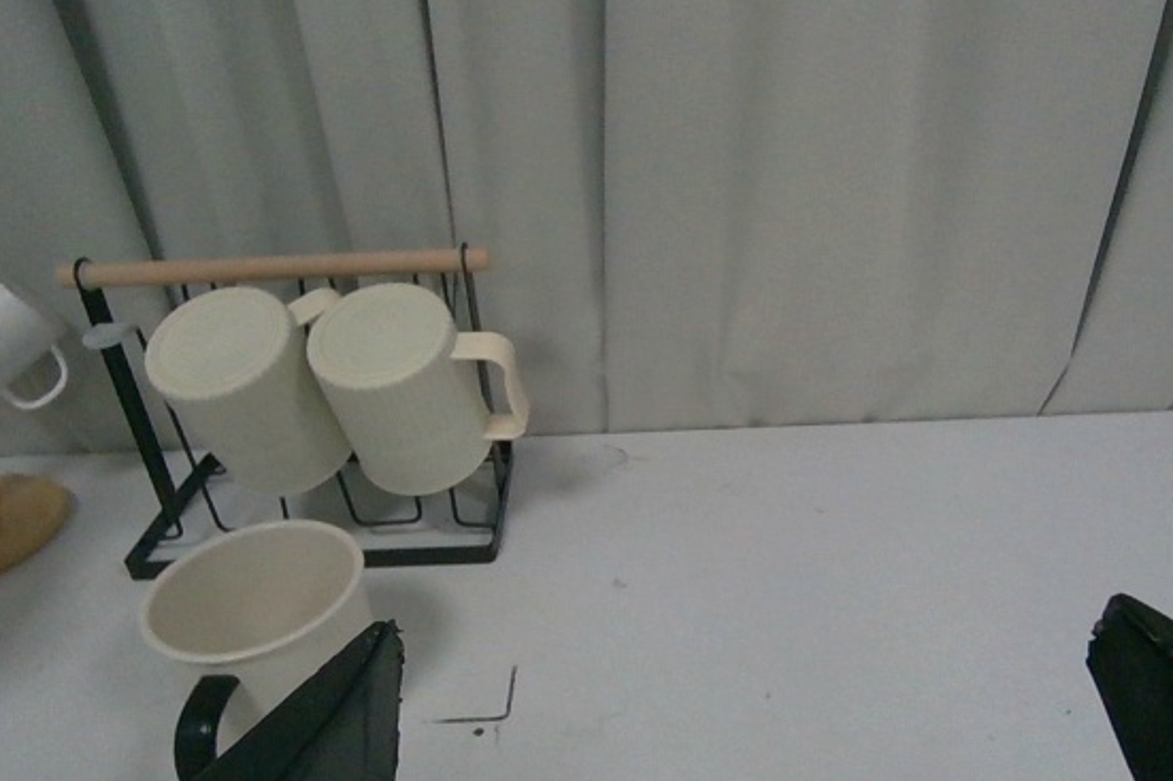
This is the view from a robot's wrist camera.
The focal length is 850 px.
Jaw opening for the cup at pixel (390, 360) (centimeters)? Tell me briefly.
The real width of the cup at pixel (390, 360) is roughly 10 cm.
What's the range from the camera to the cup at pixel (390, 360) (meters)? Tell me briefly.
From the viewpoint of this photo, the cup at pixel (390, 360) is 0.43 m away.
